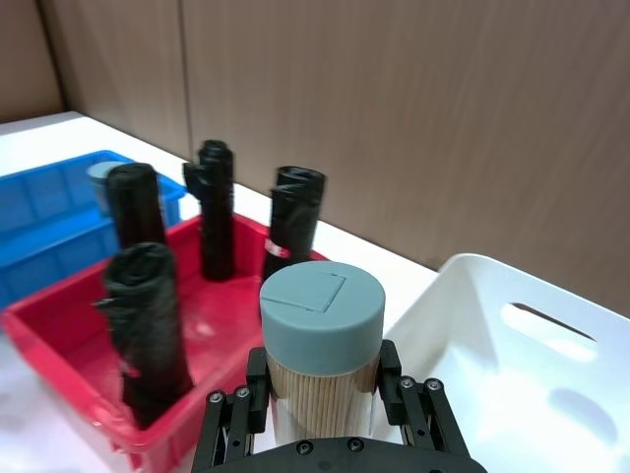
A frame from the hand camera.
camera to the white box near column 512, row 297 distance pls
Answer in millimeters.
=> 355
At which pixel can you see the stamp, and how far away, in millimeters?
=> not in view
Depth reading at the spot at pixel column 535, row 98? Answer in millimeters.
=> 378
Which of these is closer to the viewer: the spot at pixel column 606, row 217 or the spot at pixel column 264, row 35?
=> spot at pixel column 606, row 217
